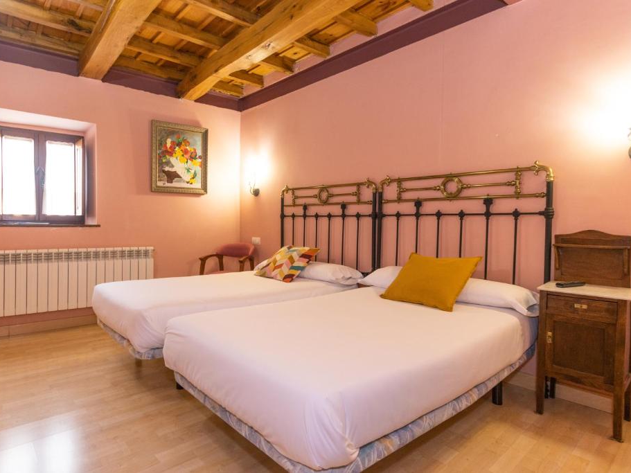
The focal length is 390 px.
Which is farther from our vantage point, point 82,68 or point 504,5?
point 82,68

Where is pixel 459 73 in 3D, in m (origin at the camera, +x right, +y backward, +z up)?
(1.07, -2.91, 1.22)

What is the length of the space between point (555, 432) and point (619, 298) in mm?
780

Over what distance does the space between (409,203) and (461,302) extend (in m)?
1.00

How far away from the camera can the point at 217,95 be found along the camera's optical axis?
4.78m

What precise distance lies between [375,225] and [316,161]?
3.33ft

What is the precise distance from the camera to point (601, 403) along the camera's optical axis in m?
2.36

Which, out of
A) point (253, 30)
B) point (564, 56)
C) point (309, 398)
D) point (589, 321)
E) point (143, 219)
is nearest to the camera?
point (309, 398)

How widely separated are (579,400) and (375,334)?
1.60m

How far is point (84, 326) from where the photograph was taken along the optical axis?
12.8 ft

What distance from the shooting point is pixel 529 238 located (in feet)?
8.64

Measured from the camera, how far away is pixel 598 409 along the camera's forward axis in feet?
7.81

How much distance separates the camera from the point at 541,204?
257 cm

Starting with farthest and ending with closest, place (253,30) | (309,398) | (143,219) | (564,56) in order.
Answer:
1. (143,219)
2. (253,30)
3. (564,56)
4. (309,398)

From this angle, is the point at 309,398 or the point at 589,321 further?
the point at 589,321

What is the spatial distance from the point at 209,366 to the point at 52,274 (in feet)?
9.48

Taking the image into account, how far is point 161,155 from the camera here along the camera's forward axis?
4.33m

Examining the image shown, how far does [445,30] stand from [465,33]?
0.17 m

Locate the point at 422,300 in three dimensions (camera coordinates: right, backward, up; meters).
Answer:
(0.68, -2.46, -0.40)

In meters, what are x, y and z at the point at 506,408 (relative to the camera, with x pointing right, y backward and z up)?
(1.15, -2.36, -1.03)

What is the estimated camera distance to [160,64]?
165 inches

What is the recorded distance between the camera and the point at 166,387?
99.2 inches

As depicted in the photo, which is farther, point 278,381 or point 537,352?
point 537,352
